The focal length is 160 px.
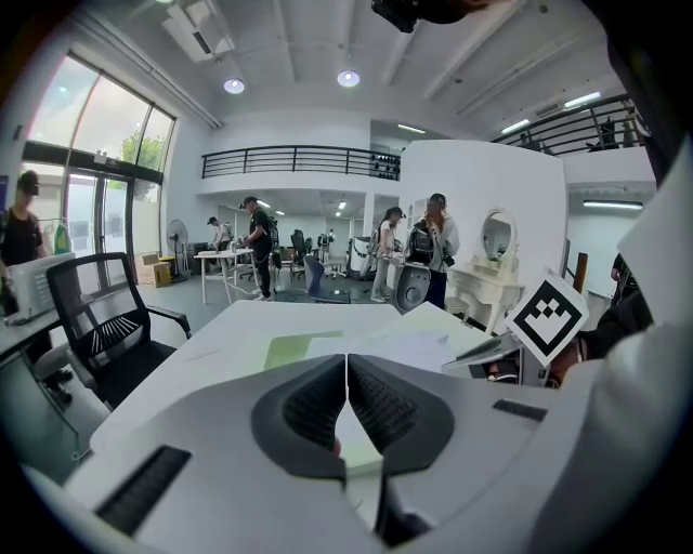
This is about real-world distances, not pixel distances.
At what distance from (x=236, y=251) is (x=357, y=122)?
5279 millimetres

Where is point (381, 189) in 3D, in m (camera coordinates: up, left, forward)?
(2.528, -1.051, 4.568)

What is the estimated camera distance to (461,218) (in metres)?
2.317

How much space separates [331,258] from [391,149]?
18.477ft

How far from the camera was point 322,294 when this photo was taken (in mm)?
1789

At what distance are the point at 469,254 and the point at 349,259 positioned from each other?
2887mm

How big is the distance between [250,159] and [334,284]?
15.050 feet

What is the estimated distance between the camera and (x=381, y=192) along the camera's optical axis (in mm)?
4585

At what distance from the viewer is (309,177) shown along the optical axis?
4.283 m

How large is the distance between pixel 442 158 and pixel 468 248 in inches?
75.66

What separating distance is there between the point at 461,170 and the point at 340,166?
3.438m

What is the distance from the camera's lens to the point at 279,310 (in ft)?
2.107

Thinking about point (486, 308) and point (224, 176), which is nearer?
point (486, 308)

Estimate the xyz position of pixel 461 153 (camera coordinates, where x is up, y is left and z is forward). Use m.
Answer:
(2.068, -1.965, 2.087)

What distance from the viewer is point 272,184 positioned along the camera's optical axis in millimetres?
4192

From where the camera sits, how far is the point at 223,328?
45.7cm

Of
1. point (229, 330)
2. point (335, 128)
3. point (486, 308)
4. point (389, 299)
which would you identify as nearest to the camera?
point (229, 330)

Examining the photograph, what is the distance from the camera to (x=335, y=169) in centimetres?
446.4

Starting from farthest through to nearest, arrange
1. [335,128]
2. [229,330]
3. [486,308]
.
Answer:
[335,128] > [486,308] > [229,330]

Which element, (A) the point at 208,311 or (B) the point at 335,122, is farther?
(B) the point at 335,122

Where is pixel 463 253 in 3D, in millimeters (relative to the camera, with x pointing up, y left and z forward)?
(324, -1879, 2303)

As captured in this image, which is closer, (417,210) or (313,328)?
(313,328)

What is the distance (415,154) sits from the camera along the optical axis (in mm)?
3487
